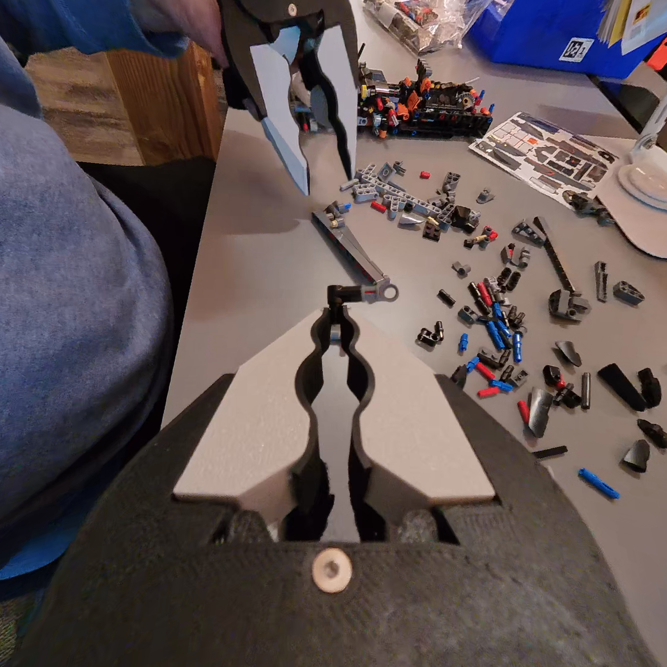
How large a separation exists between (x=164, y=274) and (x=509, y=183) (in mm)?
380

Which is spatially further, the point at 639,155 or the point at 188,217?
the point at 639,155

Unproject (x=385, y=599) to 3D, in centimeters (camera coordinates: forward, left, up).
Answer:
(4.5, -0.7, -3.7)

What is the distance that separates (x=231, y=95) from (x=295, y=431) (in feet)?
0.970

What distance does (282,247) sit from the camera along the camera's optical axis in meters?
0.286

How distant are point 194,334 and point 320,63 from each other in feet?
0.729

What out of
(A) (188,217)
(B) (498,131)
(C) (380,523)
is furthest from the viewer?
(B) (498,131)

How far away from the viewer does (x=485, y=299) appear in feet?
0.914

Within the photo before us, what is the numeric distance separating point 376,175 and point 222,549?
14.49 inches

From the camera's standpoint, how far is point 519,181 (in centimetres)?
38.7

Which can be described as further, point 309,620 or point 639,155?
point 639,155

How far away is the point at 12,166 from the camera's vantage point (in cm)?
17.9

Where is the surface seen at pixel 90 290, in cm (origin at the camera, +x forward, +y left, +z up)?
(20.9, 15.3, 2.6)

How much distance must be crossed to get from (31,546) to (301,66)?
448mm

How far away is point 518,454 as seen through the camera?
71 millimetres

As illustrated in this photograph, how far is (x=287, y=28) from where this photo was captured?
247mm

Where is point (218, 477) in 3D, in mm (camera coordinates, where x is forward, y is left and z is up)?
(66, 23, -29)

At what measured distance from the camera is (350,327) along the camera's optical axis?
0.397ft

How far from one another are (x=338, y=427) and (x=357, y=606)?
0.552 feet

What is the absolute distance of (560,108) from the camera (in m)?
0.504

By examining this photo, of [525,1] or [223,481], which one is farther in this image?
[525,1]

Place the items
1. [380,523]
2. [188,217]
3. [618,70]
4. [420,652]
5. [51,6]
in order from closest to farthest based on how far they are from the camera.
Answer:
1. [420,652]
2. [380,523]
3. [51,6]
4. [188,217]
5. [618,70]

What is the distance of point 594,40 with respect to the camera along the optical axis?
1.781 feet
